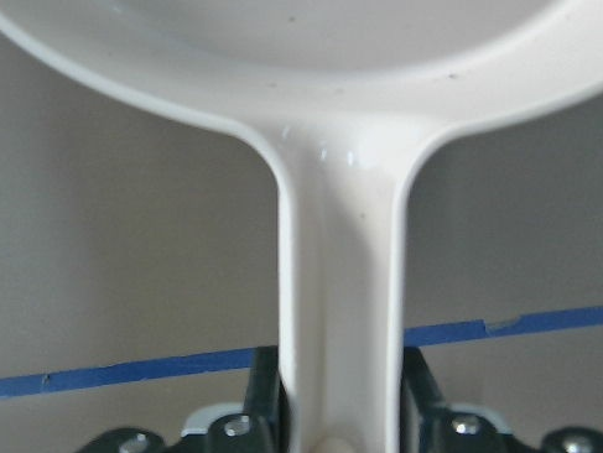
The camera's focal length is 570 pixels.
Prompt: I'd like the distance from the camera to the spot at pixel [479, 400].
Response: ~9.8 inches

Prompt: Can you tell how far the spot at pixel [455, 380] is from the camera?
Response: ~9.7 inches

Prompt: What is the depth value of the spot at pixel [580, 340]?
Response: ~9.8 inches

